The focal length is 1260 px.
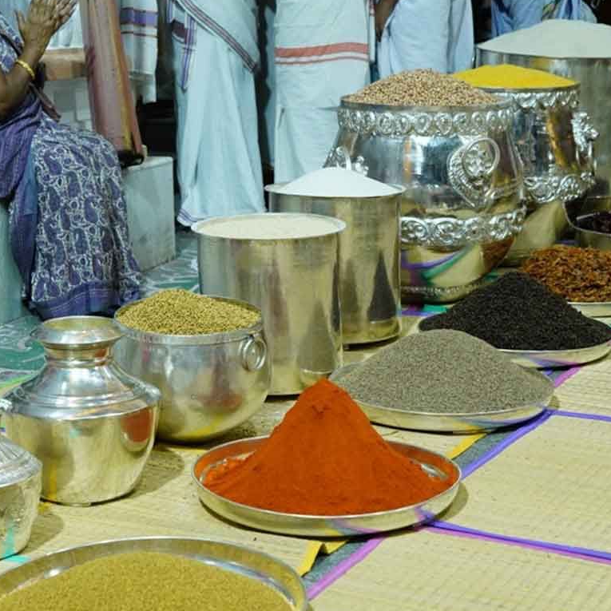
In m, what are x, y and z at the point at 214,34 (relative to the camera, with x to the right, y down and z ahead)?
(-0.31, -0.91, 4.24)

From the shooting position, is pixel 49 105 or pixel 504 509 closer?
pixel 504 509

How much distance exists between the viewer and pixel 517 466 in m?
1.74

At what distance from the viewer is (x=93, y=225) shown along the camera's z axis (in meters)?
3.17

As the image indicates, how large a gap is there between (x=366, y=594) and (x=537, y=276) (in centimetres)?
133

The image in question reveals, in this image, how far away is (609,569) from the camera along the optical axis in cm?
143

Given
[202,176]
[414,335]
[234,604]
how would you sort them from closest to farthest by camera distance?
[234,604], [414,335], [202,176]

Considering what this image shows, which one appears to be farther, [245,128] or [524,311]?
[245,128]

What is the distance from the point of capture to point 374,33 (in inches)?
179

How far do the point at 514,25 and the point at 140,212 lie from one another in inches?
78.2

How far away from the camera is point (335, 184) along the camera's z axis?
2.26m

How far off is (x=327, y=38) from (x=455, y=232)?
6.45ft

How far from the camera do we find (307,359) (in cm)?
199

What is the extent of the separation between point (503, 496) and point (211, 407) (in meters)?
0.41

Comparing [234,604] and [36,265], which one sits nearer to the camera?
[234,604]

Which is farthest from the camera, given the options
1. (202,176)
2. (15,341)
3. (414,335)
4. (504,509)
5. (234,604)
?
(202,176)

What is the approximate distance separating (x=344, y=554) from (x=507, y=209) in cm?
126

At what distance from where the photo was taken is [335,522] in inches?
57.6

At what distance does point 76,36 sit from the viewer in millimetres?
3728

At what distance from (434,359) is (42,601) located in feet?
2.78

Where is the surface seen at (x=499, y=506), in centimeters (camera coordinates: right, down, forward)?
(25, 26, 160)

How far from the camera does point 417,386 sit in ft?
6.21

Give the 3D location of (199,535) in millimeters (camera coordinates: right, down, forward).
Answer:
(-125, 270, 1482)
